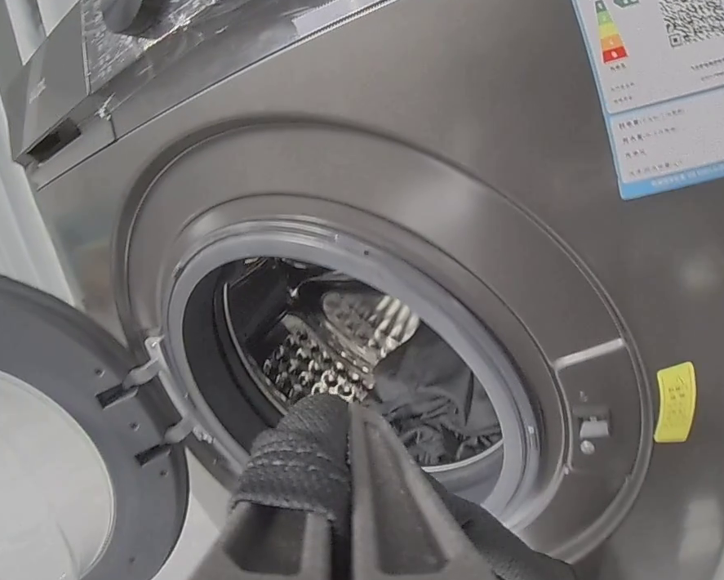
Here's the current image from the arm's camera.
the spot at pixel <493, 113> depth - 17.3 cm.
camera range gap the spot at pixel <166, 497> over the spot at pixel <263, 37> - 23.6 cm.
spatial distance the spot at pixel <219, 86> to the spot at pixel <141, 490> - 41.9 cm.
